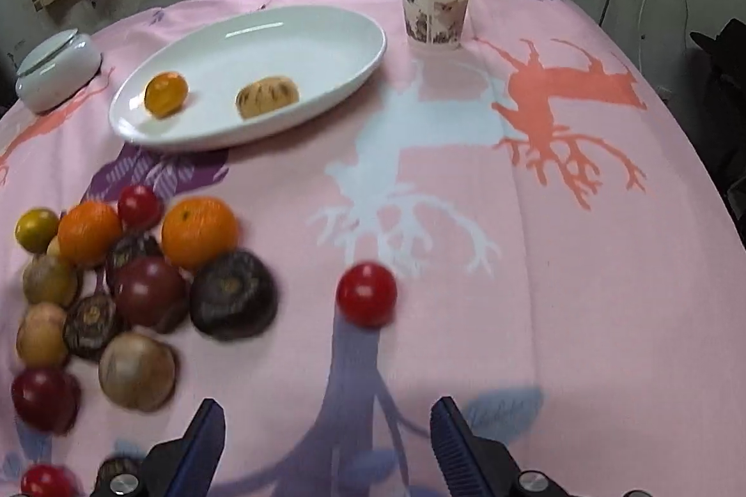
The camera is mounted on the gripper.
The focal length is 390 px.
Q: Depth reading at the paper cup located at (435, 4)? Answer in cm. Number only.
A: 25.6
Q: How far is the white plate located at (310, 55) away from the tan speckled fruit located at (266, 96)? Answer in cm. Number only.
A: 13.5
Q: What is the depth value of the white lidded bowl located at (57, 68)? Answer in cm. Number only.
A: 36.2
Q: what is distance between the white lidded bowl located at (57, 68) and the paper cup located at (435, 4)
Answer in cm. Number only.
A: 47.7
Q: the red tomato located at (365, 294), width
Answer in cm. Number only.
A: 2.9
